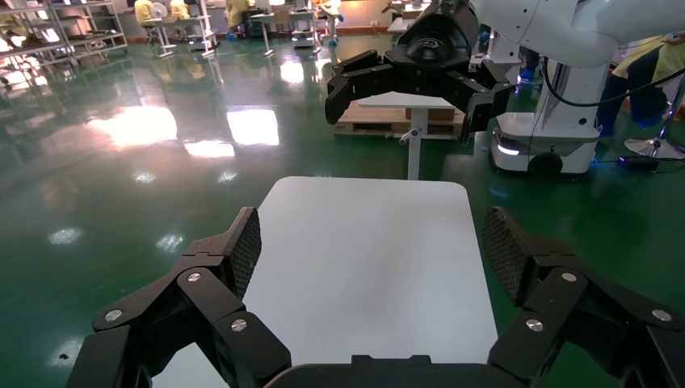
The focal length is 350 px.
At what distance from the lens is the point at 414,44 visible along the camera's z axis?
1.056 feet

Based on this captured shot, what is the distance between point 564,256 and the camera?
11.8 centimetres

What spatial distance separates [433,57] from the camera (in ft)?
1.04

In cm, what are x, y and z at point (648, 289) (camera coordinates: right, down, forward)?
(123.1, 37.0, 140.6)

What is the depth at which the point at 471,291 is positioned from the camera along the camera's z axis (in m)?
0.68

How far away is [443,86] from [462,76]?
1.9cm

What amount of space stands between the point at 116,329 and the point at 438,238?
0.77m

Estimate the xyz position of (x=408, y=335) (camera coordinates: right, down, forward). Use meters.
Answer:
(0.111, 0.235, 0.598)

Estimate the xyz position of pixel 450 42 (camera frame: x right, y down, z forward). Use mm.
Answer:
(97, -141, 316)

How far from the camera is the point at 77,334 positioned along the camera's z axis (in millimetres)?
1444

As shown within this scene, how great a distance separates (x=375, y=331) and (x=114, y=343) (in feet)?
1.87

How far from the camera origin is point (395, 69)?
323 mm

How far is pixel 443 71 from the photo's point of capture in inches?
12.27

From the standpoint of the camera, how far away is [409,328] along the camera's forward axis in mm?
610

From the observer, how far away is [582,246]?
1614mm
